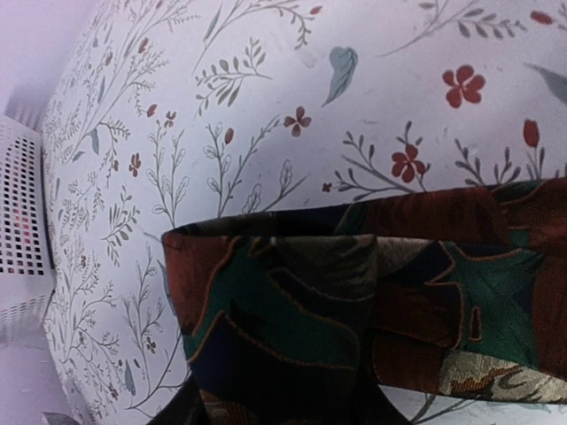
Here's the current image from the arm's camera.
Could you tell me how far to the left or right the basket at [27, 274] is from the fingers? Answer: Left by 29.5 cm.
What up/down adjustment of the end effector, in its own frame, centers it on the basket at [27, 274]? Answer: Down by 9.3 cm.
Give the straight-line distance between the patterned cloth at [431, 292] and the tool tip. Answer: About 5.4 cm.
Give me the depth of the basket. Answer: About 25.9 cm.
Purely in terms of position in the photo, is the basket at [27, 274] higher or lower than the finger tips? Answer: Higher.
